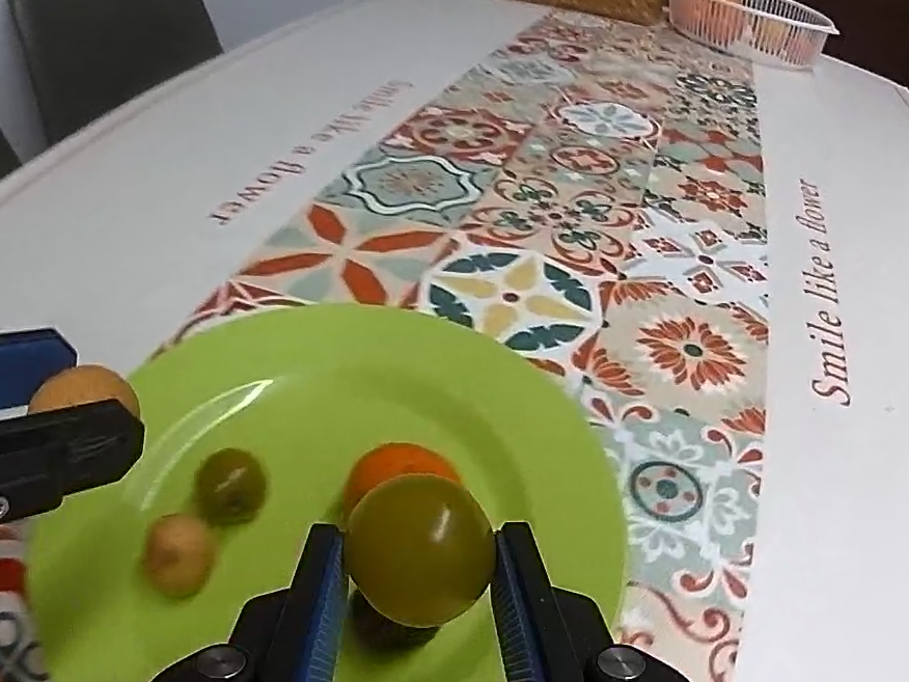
- To set a sponge in the same half of the image as the part of the green plate near (308, 388), should the robot put it in the left or right half?
(A) left
(B) right
- A
- Would a gripper entering from the left border of the photo reach the green plate near (308, 388) sooner than one entering from the right border?
(A) yes
(B) no
- A
